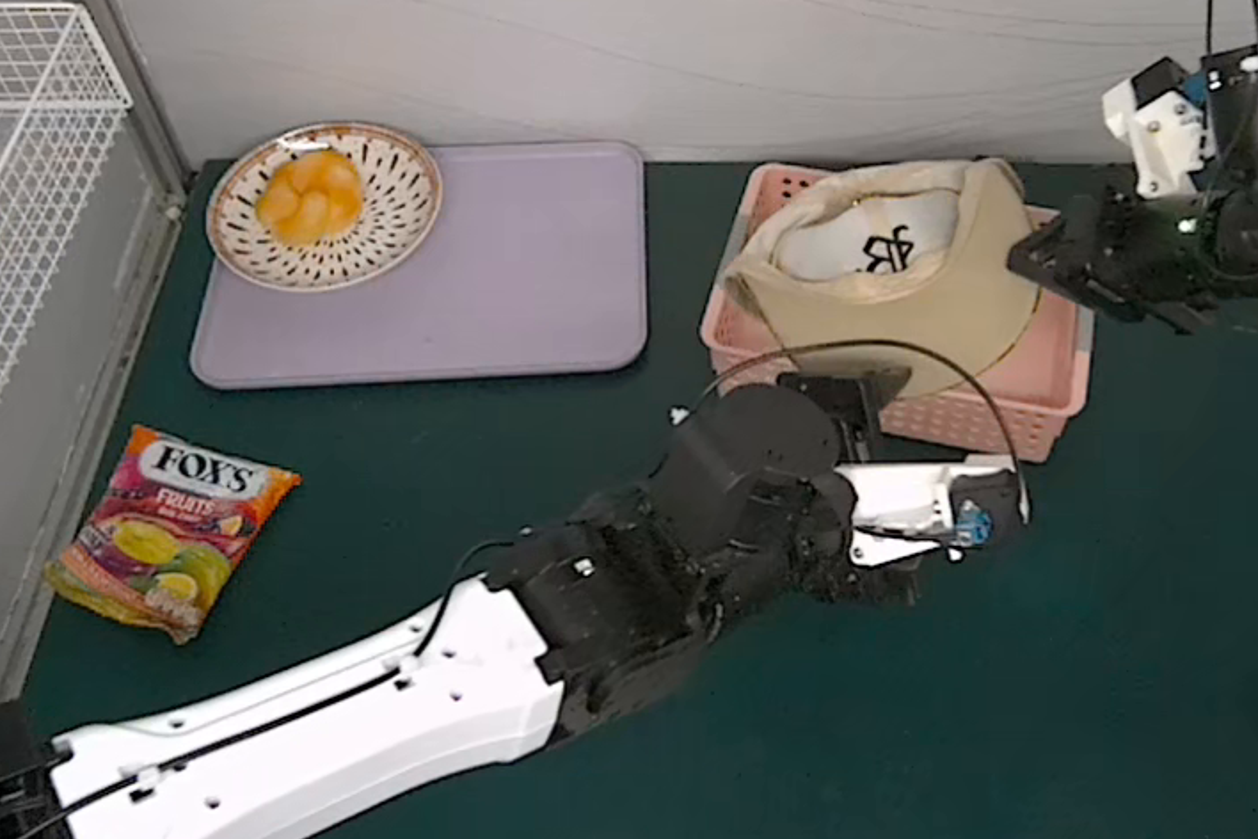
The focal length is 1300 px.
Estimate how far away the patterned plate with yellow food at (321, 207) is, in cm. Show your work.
Physical size ≈ 20.4 cm
Opposite edges: (205, 207), (437, 207)
Apparent size = 437 - 205 = 232 px
Depth = focal length * physical size / apparent size = 1300 * 20.4 / 232 = 114.3 cm
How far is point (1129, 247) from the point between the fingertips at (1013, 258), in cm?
10.9
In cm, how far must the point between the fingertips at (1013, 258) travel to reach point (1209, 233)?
15.5
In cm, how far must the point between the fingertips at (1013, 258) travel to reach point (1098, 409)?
23.6
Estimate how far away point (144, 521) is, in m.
0.967
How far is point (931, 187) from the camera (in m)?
0.919
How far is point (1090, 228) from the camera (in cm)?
68.2
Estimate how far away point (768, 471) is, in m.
0.547
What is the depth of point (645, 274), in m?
1.143
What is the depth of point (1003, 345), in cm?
76.3
